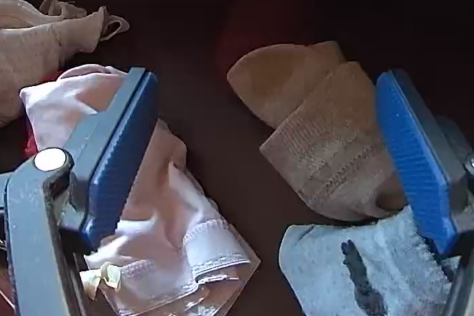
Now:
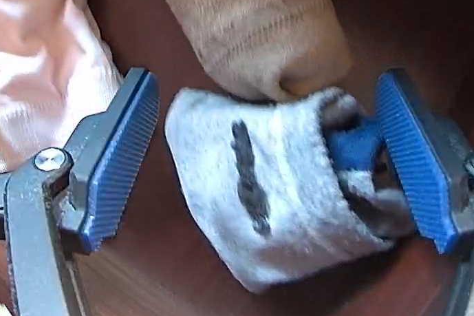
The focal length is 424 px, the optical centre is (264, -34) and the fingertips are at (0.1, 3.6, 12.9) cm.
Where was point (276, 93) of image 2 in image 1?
[376, 211]
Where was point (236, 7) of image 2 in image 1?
[326, 147]
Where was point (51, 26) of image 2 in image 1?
[158, 190]
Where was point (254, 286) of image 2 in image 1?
out of view
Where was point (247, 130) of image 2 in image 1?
[356, 246]
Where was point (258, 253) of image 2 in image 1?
out of view
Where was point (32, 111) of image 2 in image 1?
[153, 265]
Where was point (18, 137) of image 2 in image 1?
[143, 288]
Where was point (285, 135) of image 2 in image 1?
[390, 243]
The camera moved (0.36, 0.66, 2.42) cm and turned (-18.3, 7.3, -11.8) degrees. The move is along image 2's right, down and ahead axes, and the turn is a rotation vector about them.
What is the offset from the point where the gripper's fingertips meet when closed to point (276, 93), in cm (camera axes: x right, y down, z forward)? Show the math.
Same point in image 1: (376, 211)
Lens distortion: too large to triangulate
Estimated depth: about 13.0 cm
Right of the camera = (x - centre x) * depth / focal length = (276 - 264) * 13.0 / 424 = 0.4 cm
Down from the camera = (y - centre y) * depth / focal length = (93 - (-34)) * 13.0 / 424 = 3.9 cm
From the fingertips = (right, down, depth) - fingertips = (0.4, 3.9, 13.0) - (0.1, 3.6, 12.9) = (0.3, 0.3, 0.1) cm
Between the fingers? yes
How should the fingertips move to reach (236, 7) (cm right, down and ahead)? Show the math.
Same point in image 1: (326, 147)
Lens distortion: too large to triangulate
Estimated depth: about 14.0 cm
Right of the camera = (x - centre x) * depth / focal length = (236 - 264) * 14.0 / 424 = -0.9 cm
Down from the camera = (y - centre y) * depth / focal length = (7 - (-34)) * 14.0 / 424 = 1.4 cm
From the fingertips = (right, down, depth) - fingertips = (-0.9, 1.4, 14.0) - (0.1, 3.6, 12.9) = (-1.0, -2.2, 1.1) cm
Between the fingers? no
